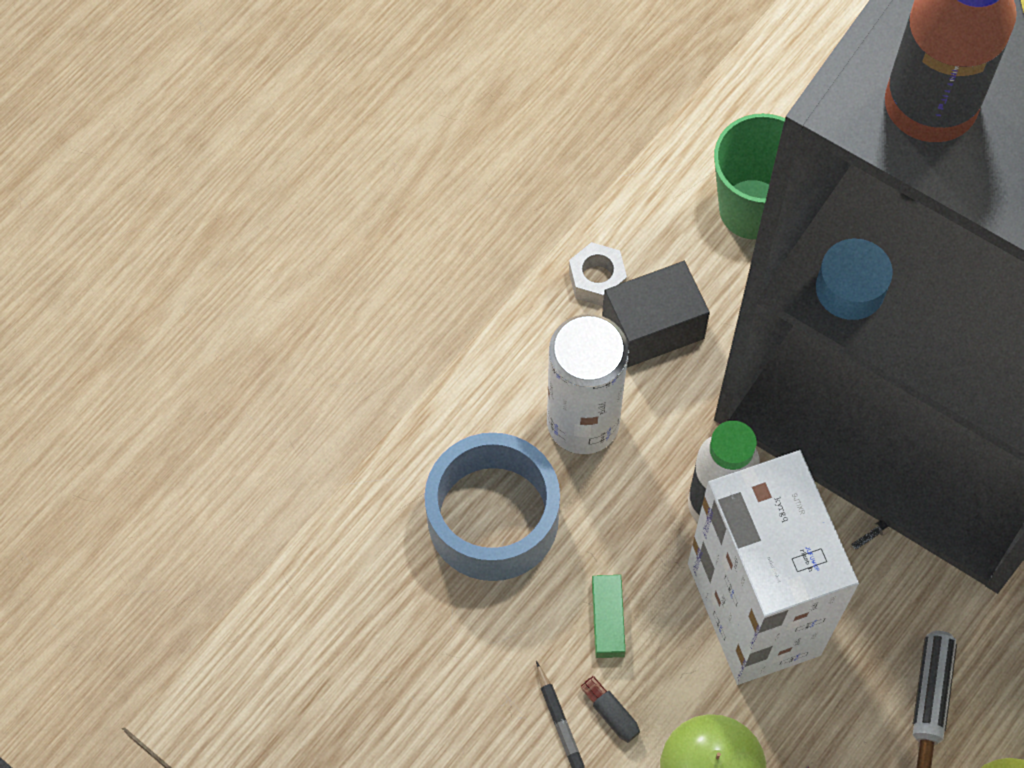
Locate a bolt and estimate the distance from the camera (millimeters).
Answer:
(871, 535), 1388 millimeters

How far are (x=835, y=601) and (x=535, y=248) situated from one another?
122.2cm

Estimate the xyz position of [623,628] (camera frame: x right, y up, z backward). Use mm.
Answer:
(77, -169, -1354)

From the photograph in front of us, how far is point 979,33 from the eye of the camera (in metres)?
0.943

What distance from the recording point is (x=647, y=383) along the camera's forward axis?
4.733ft

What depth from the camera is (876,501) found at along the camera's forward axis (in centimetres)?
139.5

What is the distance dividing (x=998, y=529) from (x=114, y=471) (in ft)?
3.973

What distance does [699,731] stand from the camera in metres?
1.281

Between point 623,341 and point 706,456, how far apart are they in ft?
0.313

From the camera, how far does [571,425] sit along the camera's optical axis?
1.370 metres

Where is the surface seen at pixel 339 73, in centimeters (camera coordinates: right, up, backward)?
(-22.0, 39.5, -249.8)

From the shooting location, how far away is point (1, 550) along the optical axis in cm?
225.2

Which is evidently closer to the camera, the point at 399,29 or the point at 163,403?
the point at 163,403

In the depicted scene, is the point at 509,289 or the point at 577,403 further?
the point at 509,289

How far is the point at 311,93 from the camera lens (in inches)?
97.89

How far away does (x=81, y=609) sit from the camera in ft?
7.295

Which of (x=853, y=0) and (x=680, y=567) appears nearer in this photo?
(x=680, y=567)

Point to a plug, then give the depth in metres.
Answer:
(611, 710), 1.333 metres

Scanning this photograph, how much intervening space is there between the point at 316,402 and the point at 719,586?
1088 millimetres
